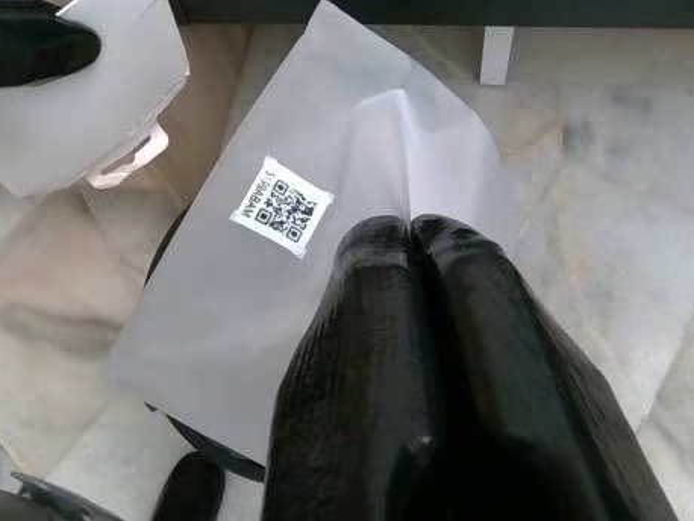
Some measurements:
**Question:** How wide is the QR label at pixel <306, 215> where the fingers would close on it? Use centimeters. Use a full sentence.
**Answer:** The QR label at pixel <306, 215> is roughly 1.6 cm across.

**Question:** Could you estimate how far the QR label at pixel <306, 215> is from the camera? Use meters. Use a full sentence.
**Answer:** The distance from the camera to the QR label at pixel <306, 215> is 0.128 m.

